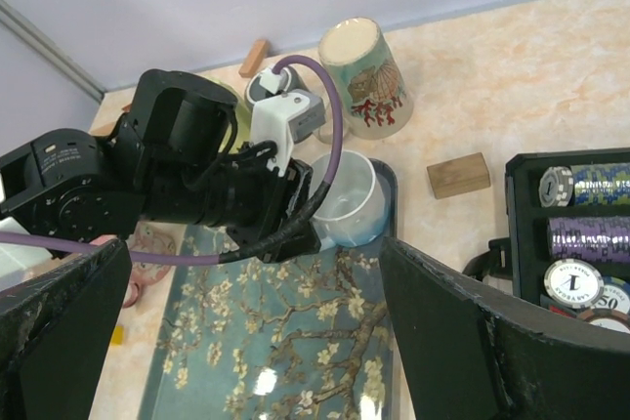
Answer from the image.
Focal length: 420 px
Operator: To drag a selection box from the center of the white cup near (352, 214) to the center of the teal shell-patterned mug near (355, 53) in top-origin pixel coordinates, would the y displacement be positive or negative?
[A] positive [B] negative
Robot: B
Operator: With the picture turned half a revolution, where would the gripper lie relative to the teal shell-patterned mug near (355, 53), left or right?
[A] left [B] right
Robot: B
